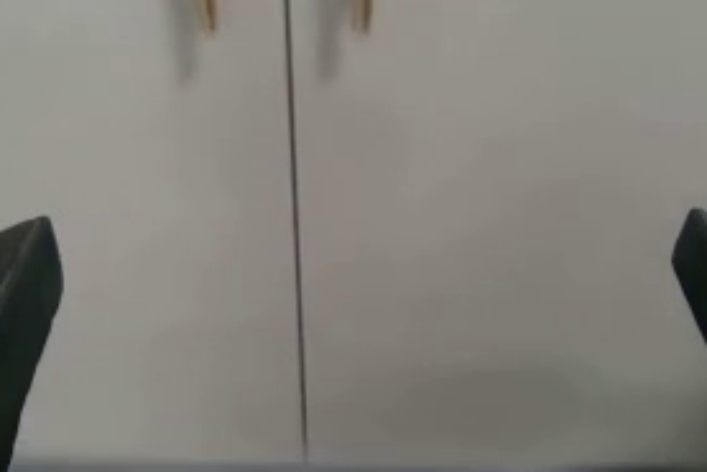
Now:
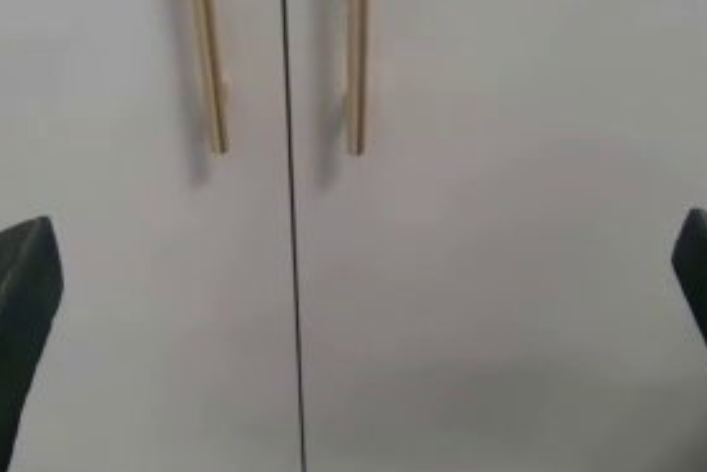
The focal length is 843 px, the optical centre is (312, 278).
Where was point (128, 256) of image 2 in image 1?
[110, 168]
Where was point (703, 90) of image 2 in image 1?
out of view
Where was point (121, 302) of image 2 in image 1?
[103, 223]
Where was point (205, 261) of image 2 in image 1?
[195, 175]
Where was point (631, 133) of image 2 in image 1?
[669, 19]
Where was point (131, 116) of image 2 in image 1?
out of view
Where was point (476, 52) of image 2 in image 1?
out of view
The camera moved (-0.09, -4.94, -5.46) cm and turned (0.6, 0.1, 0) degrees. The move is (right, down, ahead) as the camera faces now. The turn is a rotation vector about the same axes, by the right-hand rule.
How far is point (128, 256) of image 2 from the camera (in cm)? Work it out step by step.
Match in image 1: (110, 168)
Lens distortion: small
Corrected for the turn = (110, 168) rotated by (-0.6, -0.1, 0) degrees = (109, 177)
Shift in y = 177 - 256 = -79 px
Pixels from centre = 177 - 278 = -101 px
Depth = (focal length * move down - pixels from centre * move ahead) / shift = (843 * (-4.94) - (-101) * (-5.46)) / (-79) = (-4164.42 - 551.46) / (-79) = -4715.88 / (-79) = 59.7 cm
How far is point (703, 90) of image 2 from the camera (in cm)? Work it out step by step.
Match in image 1: out of view, so can't triangulate
Estimated depth: about 50.3 cm
